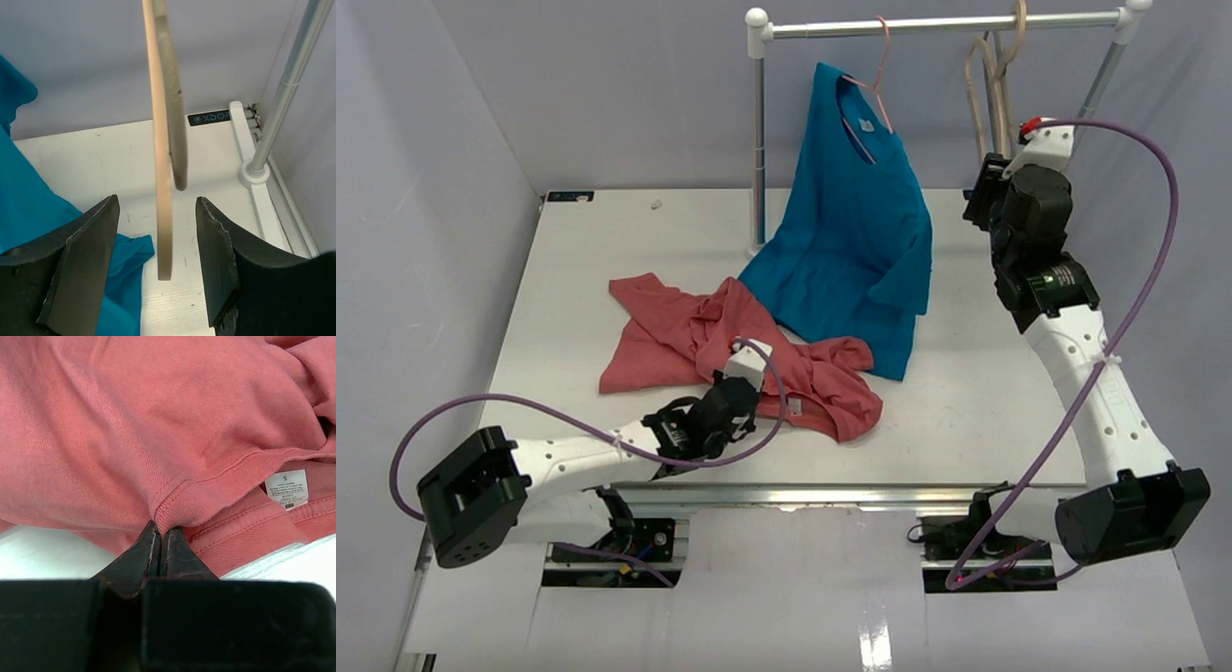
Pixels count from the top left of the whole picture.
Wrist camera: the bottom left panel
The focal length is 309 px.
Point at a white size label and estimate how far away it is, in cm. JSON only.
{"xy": [286, 489], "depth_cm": 19.6}
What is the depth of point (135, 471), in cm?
14.7
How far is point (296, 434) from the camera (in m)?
0.187
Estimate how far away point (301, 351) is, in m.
0.182
